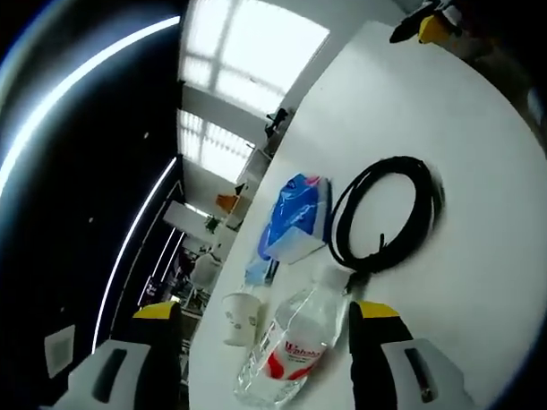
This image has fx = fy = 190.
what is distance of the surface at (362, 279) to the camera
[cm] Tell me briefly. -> Approximately 15.8 centimetres.
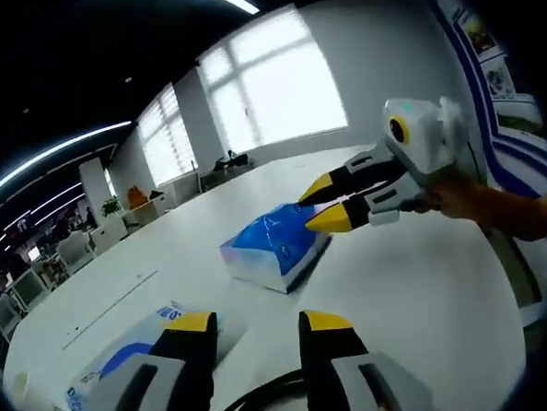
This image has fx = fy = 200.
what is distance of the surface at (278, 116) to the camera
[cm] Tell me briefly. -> Approximately 231.6 centimetres.
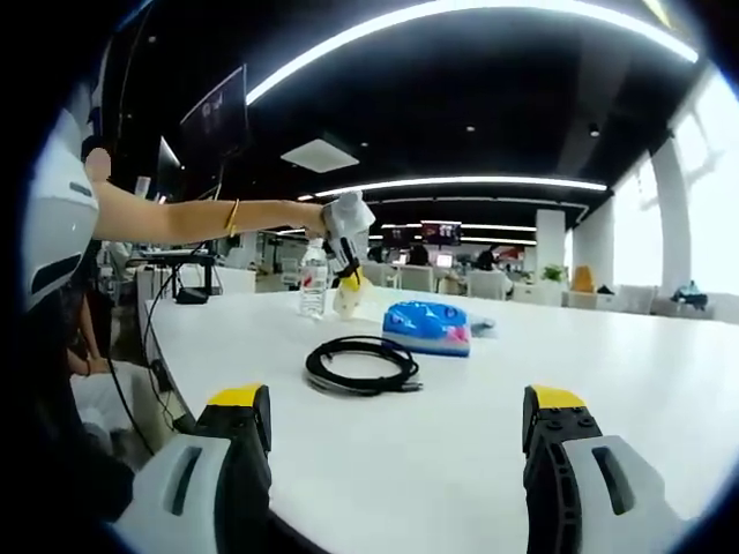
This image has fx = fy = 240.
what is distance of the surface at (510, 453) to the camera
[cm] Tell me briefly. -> Approximately 12.5 centimetres.
